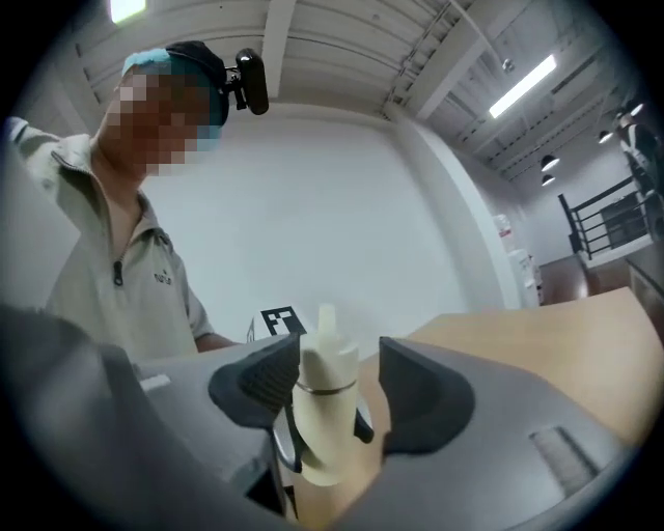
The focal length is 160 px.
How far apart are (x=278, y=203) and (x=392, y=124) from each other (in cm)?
142.8

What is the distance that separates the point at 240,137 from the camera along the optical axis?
811mm

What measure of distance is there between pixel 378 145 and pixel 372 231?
2.902ft

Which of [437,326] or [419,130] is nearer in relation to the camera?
[437,326]

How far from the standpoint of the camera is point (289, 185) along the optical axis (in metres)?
0.810

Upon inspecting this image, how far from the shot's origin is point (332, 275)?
2.439 feet

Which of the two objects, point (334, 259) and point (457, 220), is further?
point (457, 220)

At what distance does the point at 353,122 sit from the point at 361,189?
32.68 inches

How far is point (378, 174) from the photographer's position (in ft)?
3.383

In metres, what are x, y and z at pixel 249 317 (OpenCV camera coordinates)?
(-0.369, 0.236, 0.593)

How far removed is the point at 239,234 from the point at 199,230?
0.706 ft

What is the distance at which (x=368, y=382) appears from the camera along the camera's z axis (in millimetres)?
521

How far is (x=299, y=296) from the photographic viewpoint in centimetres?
67.6

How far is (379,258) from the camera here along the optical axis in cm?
84.0

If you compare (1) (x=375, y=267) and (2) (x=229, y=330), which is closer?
(2) (x=229, y=330)

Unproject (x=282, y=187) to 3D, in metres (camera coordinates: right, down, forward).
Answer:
(-0.301, -0.414, 0.796)

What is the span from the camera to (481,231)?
0.885 metres

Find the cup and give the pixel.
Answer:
(324, 426)
